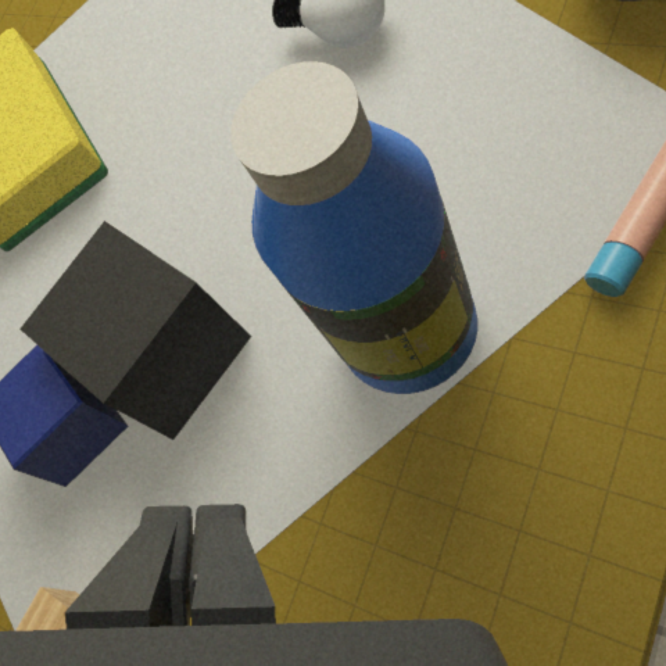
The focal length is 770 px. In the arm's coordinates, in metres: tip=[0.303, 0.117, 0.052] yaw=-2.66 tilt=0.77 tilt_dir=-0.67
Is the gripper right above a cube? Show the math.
Cube: at (136, 332)
Where the gripper would land, going straight down: (350, 586)
Gap right in the picture ≈ -0.054 m
Gap up in the picture ≈ 0.082 m
Picture right, in the arm's axes = (cos(yaw), sin(yaw)) = (cos(-2.66), sin(-2.66)) = (-0.886, -0.463)
Picture up, in the arm's axes = (-sin(yaw), cos(yaw)) = (0.463, -0.886)
Move = gap right · picture right + gap up · picture up = -0.054 · (-0.886, -0.463) + 0.082 · (0.463, -0.886) = (0.086, -0.048) m
Goal = tip + move = (0.303, 0.117) + (0.086, -0.048) = (0.389, 0.069) m
Length of the move = √(0.086² + (-0.048)²) = 0.098 m
Lined up (within 0.02 m)? 0.098 ≥ 0.02, so no
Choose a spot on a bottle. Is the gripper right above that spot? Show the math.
Bottle: at (355, 229)
Where the gripper would land, going straight down: (350, 586)
Gap right in the picture ≈ 0.035 m
Gap up in the picture ≈ 0.071 m
Picture right, in the arm's axes = (cos(yaw), sin(yaw)) = (cos(-2.66), sin(-2.66)) = (-0.886, -0.463)
Picture up, in the arm's axes = (-sin(yaw), cos(yaw)) = (0.463, -0.886)
Move = gap right · picture right + gap up · picture up = 0.035 · (-0.886, -0.463) + 0.071 · (0.463, -0.886) = (0.002, -0.079) m
Goal = tip + move = (0.303, 0.117) + (0.002, -0.079) = (0.305, 0.038) m
Length of the move = √(0.002² + (-0.079)²) = 0.079 m
Lined up (within 0.02 m)? 0.079 ≥ 0.02, so no
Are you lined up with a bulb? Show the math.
Bulb: at (332, 18)
Where the gripper would land, going straight down: (350, 586)
Gap right in the picture ≈ 0.018 m, ignoring height (the point only appears left of the landing spot because of the viewpoint)
Gap up in the picture ≈ 0.220 m
Picture right, in the arm's axes = (cos(yaw), sin(yaw)) = (cos(-2.66), sin(-2.66)) = (-0.886, -0.463)
Picture up, in the arm's axes = (-sin(yaw), cos(yaw)) = (0.463, -0.886)
Move = gap right · picture right + gap up · picture up = 0.018 · (-0.886, -0.463) + 0.220 · (0.463, -0.886) = (0.086, -0.203) m
Goal = tip + move = (0.303, 0.117) + (0.086, -0.203) = (0.389, -0.086) m
Length of the move = √(0.086² + (-0.203)²) = 0.220 m
Lined up (within 0.02 m)? 0.220 ≥ 0.02, so no
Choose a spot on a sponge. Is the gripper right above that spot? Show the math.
Sponge: at (10, 142)
Where the gripper would land, going straight down: (350, 586)
Gap right in the picture ≈ -0.138 m
Gap up in the picture ≈ 0.204 m
Picture right, in the arm's axes = (cos(yaw), sin(yaw)) = (cos(-2.66), sin(-2.66)) = (-0.886, -0.463)
Picture up, in the arm's axes = (-sin(yaw), cos(yaw)) = (0.463, -0.886)
Move = gap right · picture right + gap up · picture up = -0.138 · (-0.886, -0.463) + 0.204 · (0.463, -0.886) = (0.217, -0.117) m
Goal = tip + move = (0.303, 0.117) + (0.217, -0.117) = (0.520, 0.000) m
Length of the move = √(0.217² + (-0.117)²) = 0.247 m
Lined up (within 0.02 m)? 0.247 ≥ 0.02, so no
